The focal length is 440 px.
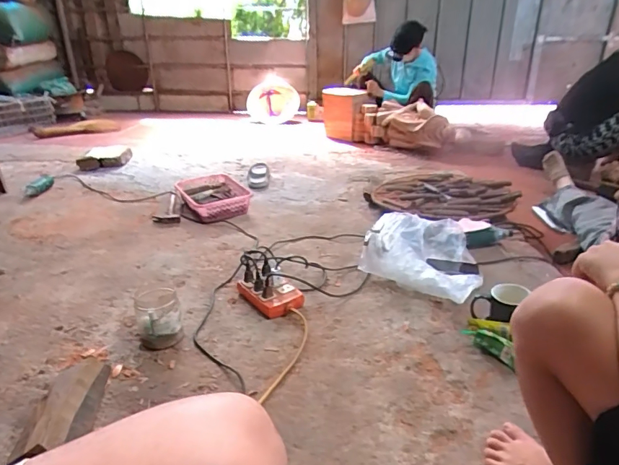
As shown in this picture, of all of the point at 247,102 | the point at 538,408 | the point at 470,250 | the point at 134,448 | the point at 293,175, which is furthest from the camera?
the point at 247,102

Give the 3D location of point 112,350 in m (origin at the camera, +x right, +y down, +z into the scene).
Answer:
(-0.413, 0.248, 0.917)

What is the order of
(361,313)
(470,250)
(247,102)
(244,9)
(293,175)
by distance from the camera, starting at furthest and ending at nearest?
1. (247,102)
2. (244,9)
3. (293,175)
4. (470,250)
5. (361,313)

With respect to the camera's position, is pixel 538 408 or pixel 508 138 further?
pixel 508 138

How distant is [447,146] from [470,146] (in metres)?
0.184

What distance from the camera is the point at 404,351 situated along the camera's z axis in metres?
0.908

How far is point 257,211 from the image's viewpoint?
62.95 inches

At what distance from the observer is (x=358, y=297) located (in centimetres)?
109.3

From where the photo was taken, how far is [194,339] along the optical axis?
0.946m

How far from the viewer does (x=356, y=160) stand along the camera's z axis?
2.173m

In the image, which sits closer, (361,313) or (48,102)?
(361,313)

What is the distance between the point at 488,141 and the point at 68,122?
2242 millimetres

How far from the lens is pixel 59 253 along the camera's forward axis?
1.304 m

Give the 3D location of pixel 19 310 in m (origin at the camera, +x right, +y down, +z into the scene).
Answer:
(-0.690, 0.186, 1.035)

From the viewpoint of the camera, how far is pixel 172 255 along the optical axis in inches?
51.36

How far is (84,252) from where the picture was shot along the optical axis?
1314mm

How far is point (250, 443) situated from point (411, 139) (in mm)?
1950

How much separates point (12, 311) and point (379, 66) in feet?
6.164

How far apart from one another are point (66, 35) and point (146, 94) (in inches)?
19.72

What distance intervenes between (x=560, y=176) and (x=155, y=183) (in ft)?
5.214

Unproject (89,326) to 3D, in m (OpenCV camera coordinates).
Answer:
(-0.501, 0.214, 0.991)

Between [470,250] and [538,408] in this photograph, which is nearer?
[538,408]

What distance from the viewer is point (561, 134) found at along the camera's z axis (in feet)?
5.696
